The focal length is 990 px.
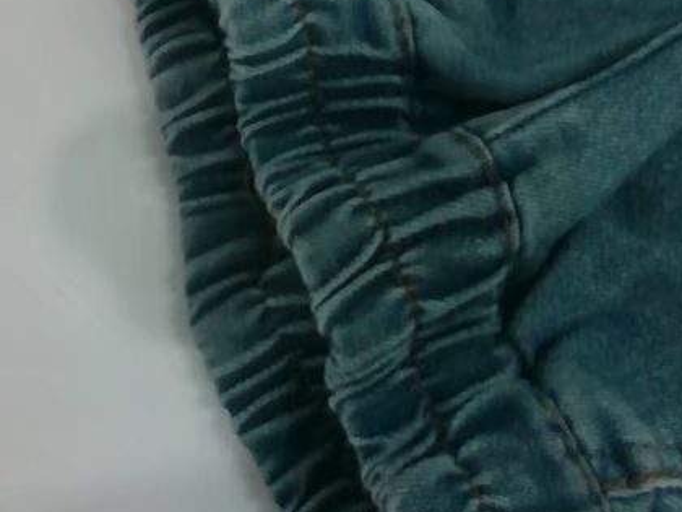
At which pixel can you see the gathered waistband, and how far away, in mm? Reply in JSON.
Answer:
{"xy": [358, 269], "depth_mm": 198}

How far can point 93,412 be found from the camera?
0.205m

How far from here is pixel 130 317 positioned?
8.30 inches

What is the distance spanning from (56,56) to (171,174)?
0.039m

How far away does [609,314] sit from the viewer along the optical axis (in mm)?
224

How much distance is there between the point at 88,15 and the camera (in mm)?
230

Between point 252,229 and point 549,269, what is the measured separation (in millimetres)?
67

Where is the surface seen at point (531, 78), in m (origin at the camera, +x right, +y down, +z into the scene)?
(0.043, -0.040, 0.225)

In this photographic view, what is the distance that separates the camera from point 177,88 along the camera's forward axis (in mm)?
221

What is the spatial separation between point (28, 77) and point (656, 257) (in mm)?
149

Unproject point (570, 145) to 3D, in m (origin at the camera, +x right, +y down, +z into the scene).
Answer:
(0.050, -0.024, 0.217)

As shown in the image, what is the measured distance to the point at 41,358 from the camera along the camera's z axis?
0.207 metres

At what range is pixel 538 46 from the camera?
0.229 meters

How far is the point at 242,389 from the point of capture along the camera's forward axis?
20.5cm

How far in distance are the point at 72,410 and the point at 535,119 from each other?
11.6 cm
